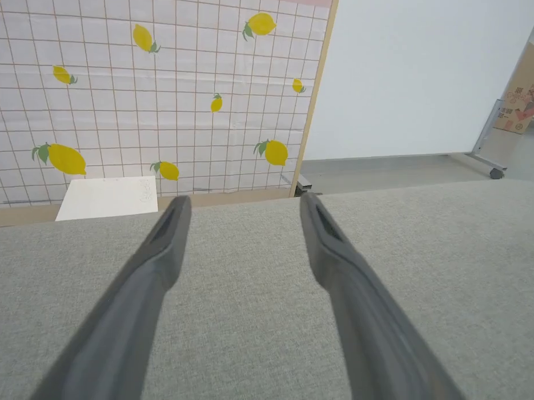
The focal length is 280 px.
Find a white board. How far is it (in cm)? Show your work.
Position in the image: (113, 196)
Opposite edges: (63, 200), (155, 192)
Size in the image = sqrt((155 - 63)**2 + (200 - 192)**2) = 92 px
True size ~ 20.8 cm
Depth = focal length * true size / size in the image = 280 * 20.8 / 92 = 63.3 cm
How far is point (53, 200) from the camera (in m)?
0.72
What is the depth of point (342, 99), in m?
1.00
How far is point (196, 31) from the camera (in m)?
0.61
